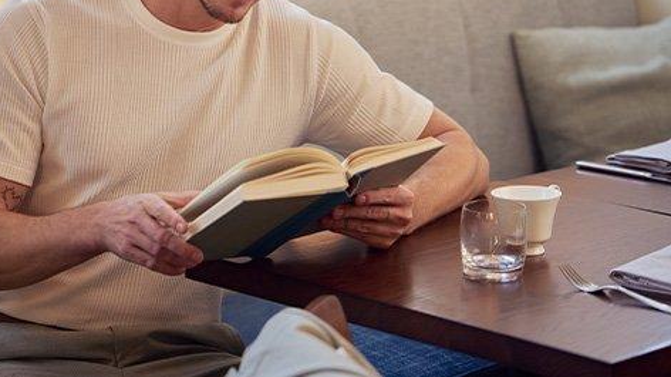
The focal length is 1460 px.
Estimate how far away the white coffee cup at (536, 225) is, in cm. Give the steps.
Endpoints: (527, 184), (527, 256)
Physical size ≈ 9.9 cm
Size in pixels = 256 - 184 = 72 px
Depth = focal length * physical size / size in pixels = 1460 * 9.9 / 72 = 200.8 cm
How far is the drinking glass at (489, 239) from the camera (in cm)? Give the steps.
Endpoints: (492, 196), (492, 282)
Physical size ≈ 11.2 cm
Size in pixels = 282 - 196 = 86 px
Depth = focal length * physical size / size in pixels = 1460 * 11.2 / 86 = 190.1 cm
